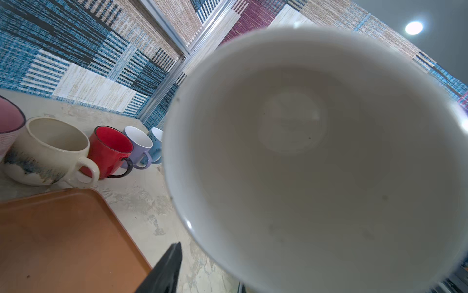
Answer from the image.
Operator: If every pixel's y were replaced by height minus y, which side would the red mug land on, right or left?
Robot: left
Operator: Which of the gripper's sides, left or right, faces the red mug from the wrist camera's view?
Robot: left
